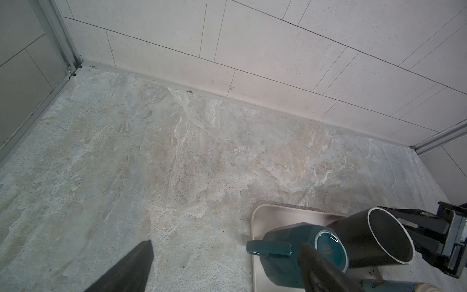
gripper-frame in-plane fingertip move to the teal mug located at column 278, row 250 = right by 7.5 centimeters, down by 12.4 centimeters
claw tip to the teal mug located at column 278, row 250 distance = 16.8 centimeters
